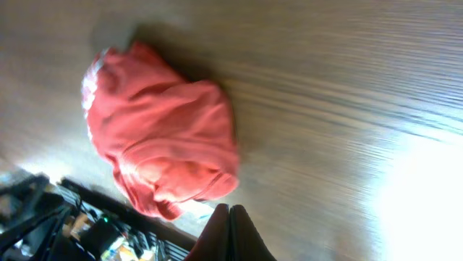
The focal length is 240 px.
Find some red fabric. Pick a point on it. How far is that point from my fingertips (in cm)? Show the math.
Where the fingertips would meet: pixel (228, 216), depth ≈ 9.5 cm
Red fabric: pixel (161, 133), depth ≈ 23.8 cm
Ahead = object depth - fingertip depth = 23.8 - 9.5 = 14.3 cm
Right of the fingertips ≈ -6.8 cm
Down from the fingertips ≈ -3.1 cm
Total distance = √(ahead² + right² + down²) = √(14.3² + (-6.8)² + (-3.1)²) = 16.1 cm
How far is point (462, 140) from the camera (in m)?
0.170
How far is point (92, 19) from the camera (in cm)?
27.2
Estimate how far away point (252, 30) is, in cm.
19.7
